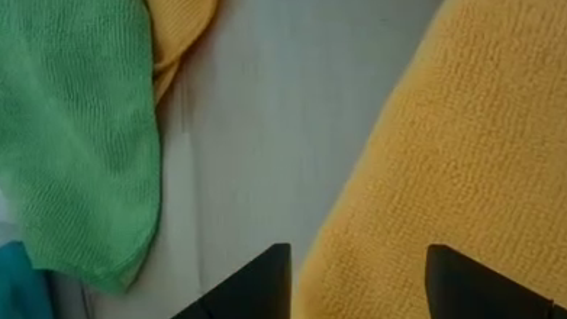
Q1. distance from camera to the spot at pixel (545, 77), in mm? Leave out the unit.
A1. 110

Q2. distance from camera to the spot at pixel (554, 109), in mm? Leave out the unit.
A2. 109

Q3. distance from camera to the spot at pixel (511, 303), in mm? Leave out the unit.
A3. 71

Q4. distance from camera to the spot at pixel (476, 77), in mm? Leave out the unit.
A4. 122

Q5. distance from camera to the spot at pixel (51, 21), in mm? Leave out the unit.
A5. 238

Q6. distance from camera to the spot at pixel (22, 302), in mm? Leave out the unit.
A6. 235

